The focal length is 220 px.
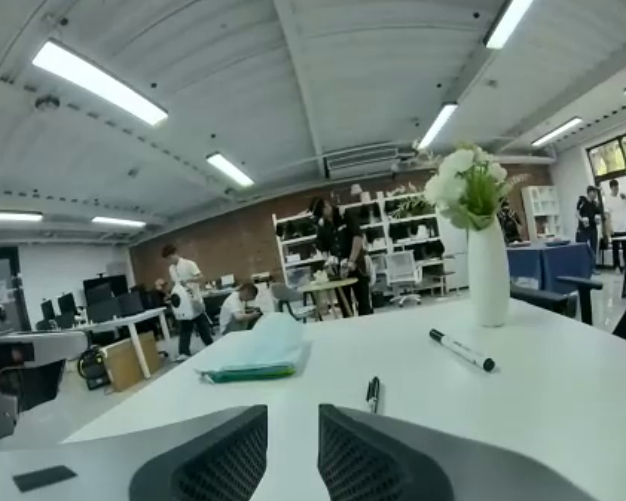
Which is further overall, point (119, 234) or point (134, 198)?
point (119, 234)

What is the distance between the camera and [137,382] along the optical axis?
1.792 meters

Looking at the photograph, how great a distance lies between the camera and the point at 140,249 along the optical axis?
5039 mm

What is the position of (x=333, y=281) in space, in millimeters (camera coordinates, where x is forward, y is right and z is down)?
(2158, 203, 296)

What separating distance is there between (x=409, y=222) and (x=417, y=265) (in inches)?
31.05

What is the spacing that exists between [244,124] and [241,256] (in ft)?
8.846

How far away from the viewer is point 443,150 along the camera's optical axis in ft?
14.276

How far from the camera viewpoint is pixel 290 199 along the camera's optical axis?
4.726 m

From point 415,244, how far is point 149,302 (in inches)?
172.49

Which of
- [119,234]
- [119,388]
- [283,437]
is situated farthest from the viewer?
[119,234]

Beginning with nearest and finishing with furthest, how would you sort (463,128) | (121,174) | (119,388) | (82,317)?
(119,388) < (82,317) < (121,174) < (463,128)

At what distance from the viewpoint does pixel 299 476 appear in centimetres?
12.5

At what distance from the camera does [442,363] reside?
0.268m

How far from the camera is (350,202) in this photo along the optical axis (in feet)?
14.727

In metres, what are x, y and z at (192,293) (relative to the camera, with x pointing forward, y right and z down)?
(2.491, -1.474, 0.490)

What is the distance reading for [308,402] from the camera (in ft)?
0.774

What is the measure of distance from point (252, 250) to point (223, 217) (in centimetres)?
100.2

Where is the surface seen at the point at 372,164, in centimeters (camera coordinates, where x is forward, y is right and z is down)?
(421.3, 111.2, -162.7)

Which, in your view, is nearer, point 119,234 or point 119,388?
point 119,388

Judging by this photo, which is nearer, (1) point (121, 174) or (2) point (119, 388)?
(2) point (119, 388)

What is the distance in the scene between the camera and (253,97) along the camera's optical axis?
91.57 inches

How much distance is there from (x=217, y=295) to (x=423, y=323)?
4.723 m

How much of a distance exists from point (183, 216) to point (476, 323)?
18.463ft
